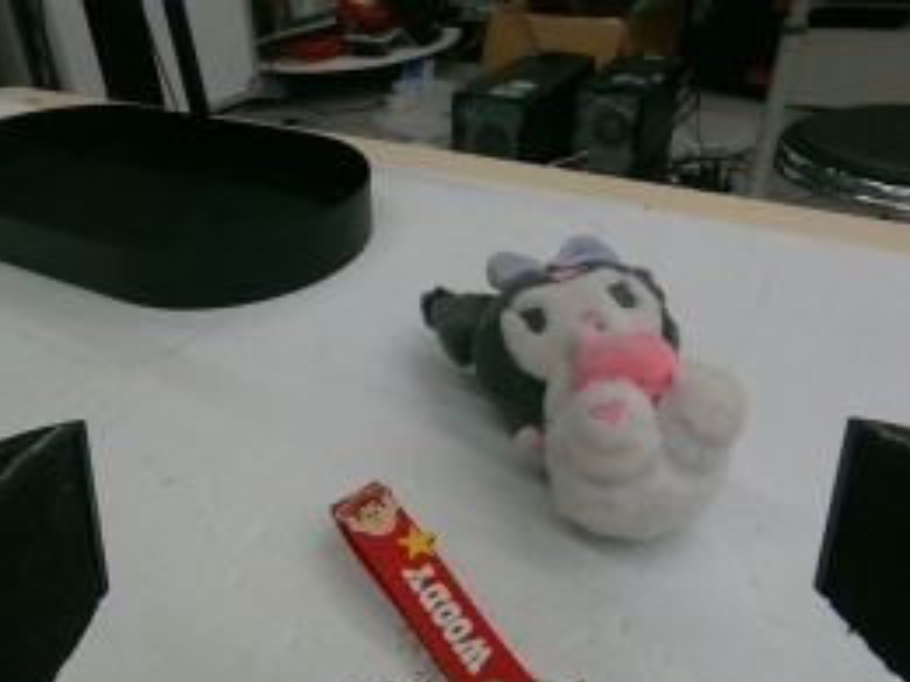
> Estimate the distance that separates the tray at column 180, row 211 and the plush toy at column 628, row 414. (Unit: centimetres)
31.5 centimeters or so.
> I'm about to grab the plush toy. How wide is it? (Unit: centimetres)
I'd put it at 6.0 centimeters.
> The tray is how far from the camera? (Unit: centimetres)
The camera is 42.6 centimeters from the tray.
